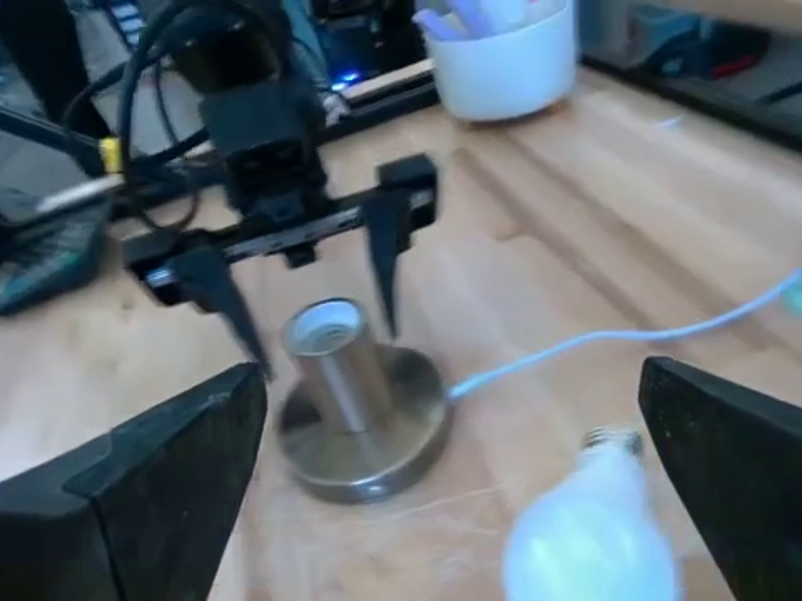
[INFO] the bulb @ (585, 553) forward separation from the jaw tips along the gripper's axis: 40 mm.
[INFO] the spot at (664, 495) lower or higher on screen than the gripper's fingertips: Lower.
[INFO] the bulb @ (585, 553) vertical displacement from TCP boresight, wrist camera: Down by 84 mm.
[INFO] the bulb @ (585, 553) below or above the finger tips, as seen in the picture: Below.
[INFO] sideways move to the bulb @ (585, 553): Right by 50 mm.
